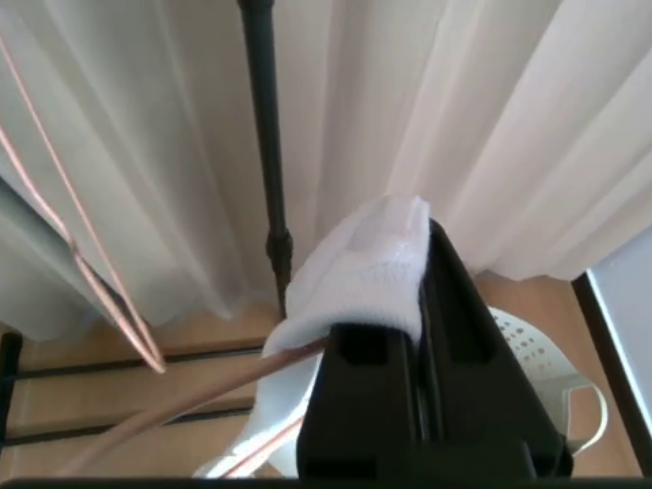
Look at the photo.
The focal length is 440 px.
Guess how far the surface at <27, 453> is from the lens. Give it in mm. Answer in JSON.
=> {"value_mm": 1179}
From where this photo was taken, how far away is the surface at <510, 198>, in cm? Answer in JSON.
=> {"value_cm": 94.9}
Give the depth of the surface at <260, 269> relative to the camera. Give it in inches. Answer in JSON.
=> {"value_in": 45.9}
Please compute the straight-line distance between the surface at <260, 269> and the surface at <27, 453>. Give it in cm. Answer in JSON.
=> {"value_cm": 73.8}
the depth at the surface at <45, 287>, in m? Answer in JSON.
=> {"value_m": 1.127}
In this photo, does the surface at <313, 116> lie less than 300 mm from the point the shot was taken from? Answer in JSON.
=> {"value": false}
